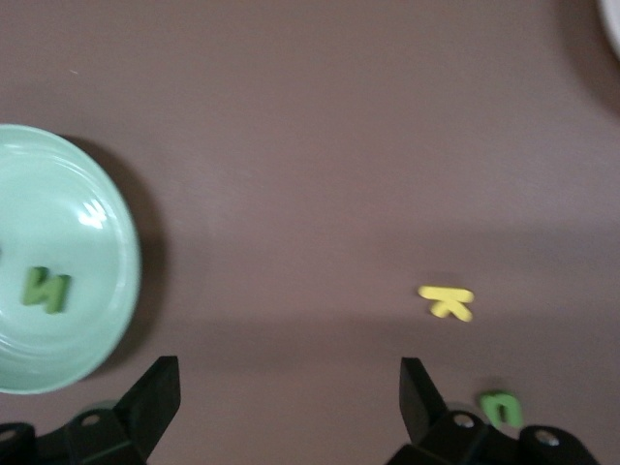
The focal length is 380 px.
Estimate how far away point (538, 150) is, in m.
0.253
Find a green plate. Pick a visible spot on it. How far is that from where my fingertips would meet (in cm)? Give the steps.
Where the fingertips would meet: at (289, 378), depth ≈ 16.4 cm
Green plate: at (70, 249), depth ≈ 28.9 cm
Ahead = object depth − fingertip depth = 28.9 − 16.4 = 12.5 cm
Right of the fingertips ≈ -17.8 cm
Down from the fingertips ≈ -5.2 cm
Total distance = √(ahead² + right² + down²) = √(12.5² + (-17.8)² + (-5.2)²) = 22.4 cm
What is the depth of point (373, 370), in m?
0.273
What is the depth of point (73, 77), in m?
0.287
